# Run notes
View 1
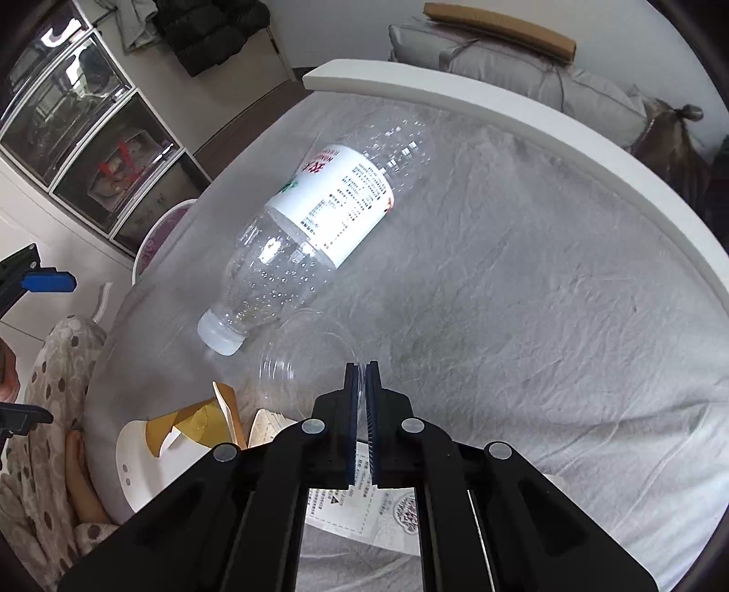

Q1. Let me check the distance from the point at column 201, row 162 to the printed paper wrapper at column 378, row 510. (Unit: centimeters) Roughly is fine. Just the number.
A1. 148

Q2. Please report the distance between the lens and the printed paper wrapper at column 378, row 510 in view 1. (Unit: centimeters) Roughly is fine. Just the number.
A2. 13

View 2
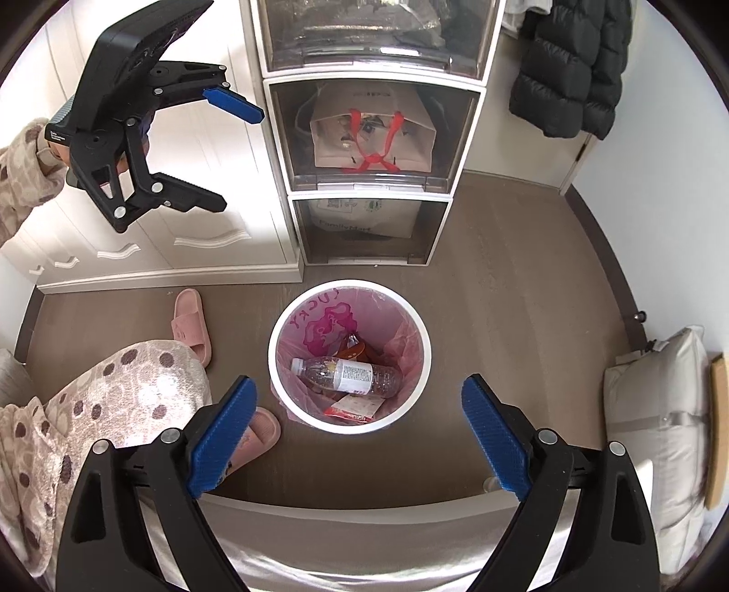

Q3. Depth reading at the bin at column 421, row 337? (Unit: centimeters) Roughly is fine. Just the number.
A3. 45

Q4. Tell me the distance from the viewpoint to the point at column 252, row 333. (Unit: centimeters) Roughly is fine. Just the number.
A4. 75

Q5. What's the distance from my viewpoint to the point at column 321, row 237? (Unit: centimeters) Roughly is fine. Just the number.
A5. 83

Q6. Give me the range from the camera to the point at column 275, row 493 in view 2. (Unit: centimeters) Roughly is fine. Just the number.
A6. 55

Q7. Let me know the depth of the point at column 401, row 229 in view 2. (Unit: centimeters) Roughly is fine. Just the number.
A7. 83

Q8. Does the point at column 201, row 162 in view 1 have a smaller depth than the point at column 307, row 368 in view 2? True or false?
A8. False.

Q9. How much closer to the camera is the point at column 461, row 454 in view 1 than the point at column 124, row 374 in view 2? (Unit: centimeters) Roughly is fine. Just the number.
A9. 16

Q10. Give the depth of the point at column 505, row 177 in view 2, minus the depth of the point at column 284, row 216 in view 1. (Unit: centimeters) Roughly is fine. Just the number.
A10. 93

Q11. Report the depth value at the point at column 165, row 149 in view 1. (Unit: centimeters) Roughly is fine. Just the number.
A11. 64

